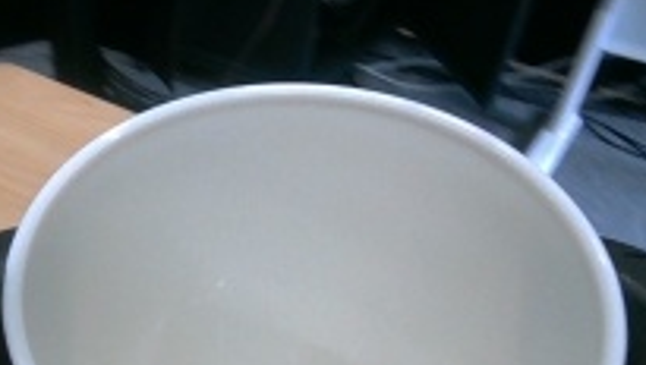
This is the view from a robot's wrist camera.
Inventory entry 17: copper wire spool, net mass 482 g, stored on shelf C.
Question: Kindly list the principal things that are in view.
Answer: White round container, wood-like surface, cables, pale post

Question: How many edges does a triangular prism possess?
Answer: Nine edges

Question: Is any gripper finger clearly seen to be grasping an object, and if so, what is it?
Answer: No clear grasp is visible

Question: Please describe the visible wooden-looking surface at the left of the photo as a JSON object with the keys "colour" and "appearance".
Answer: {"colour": "light brown", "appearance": "wood-like, flat"}

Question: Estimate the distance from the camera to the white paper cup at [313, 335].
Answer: 14 cm from the camera.

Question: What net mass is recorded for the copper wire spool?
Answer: 482 g

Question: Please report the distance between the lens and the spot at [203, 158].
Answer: I'd estimate 11 cm.

